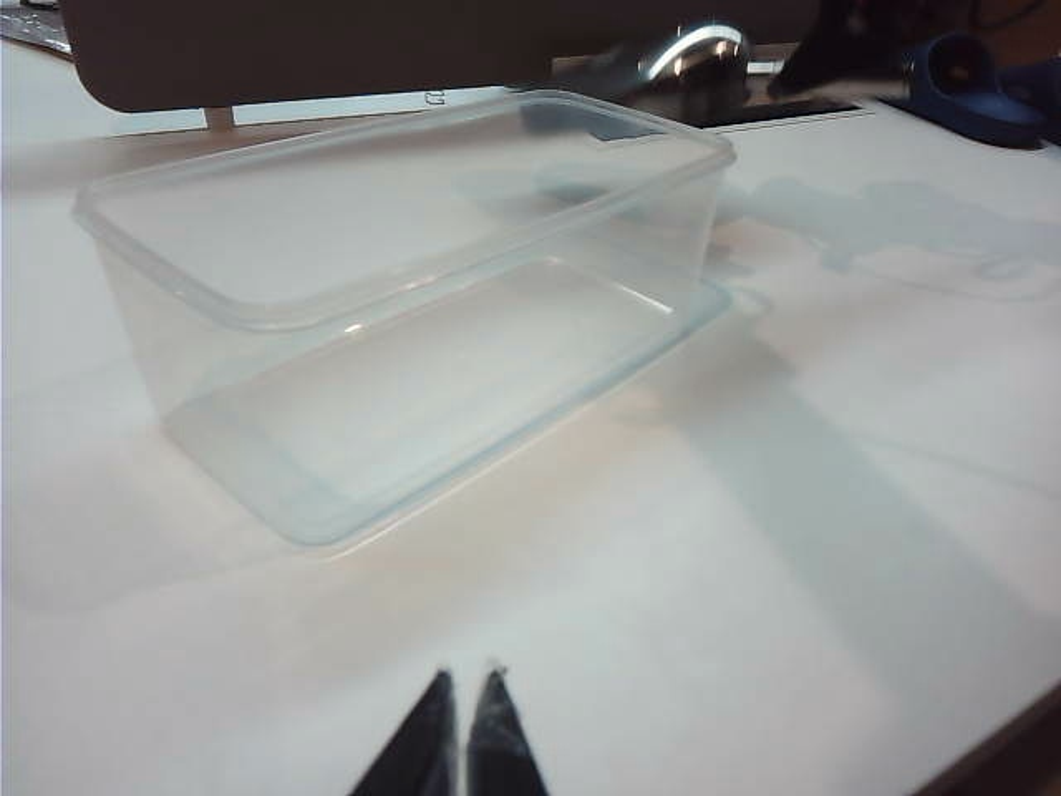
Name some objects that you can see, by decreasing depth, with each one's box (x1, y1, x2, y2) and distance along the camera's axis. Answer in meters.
1. dark blue plastic object: [894, 33, 1044, 148], 0.866 m
2. black monitor: [61, 0, 817, 111], 0.597 m
3. clear plastic container: [76, 91, 734, 544], 0.378 m

